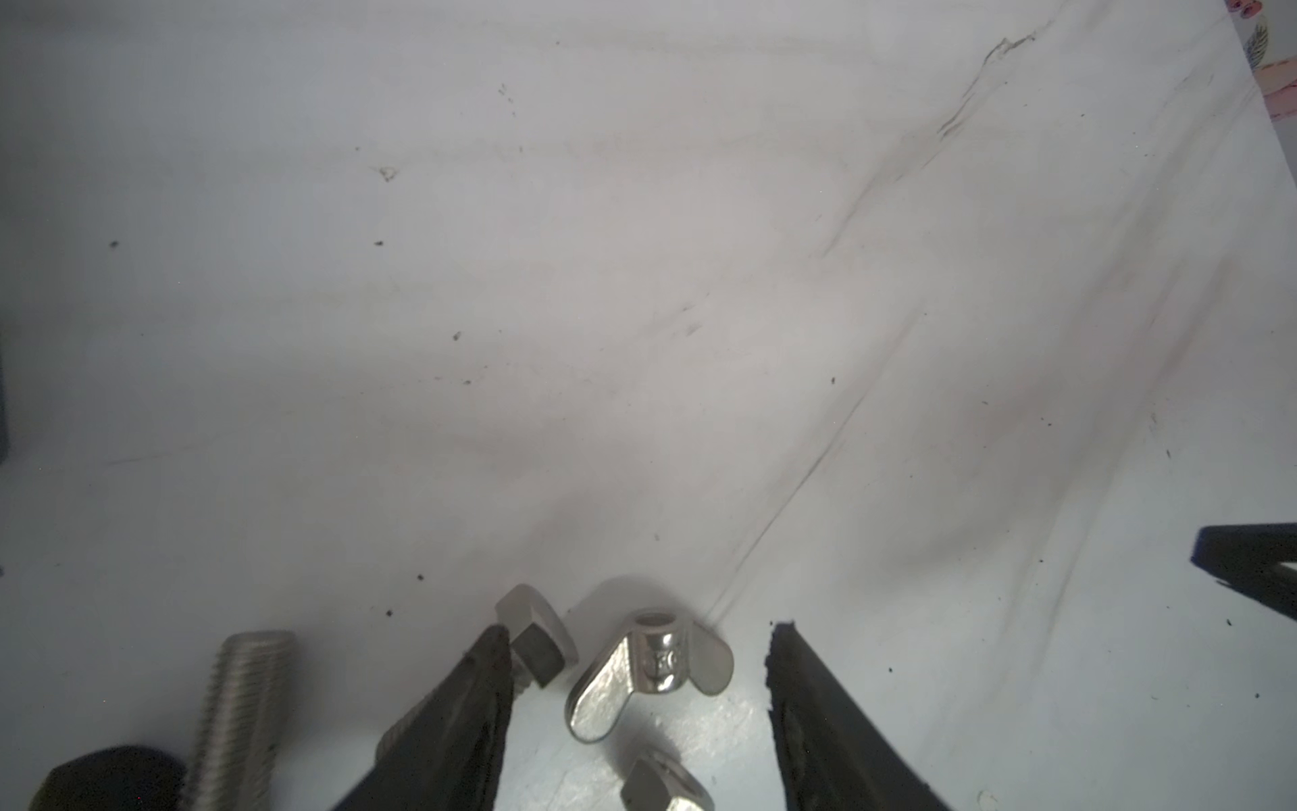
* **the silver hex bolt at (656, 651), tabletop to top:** 1.5 centimeters
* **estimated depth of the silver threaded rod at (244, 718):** 10.1 centimeters
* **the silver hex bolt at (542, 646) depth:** 11.3 centimeters
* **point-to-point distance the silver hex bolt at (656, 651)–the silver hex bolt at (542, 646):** 3.4 centimeters
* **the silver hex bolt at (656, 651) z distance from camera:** 12.8 centimeters
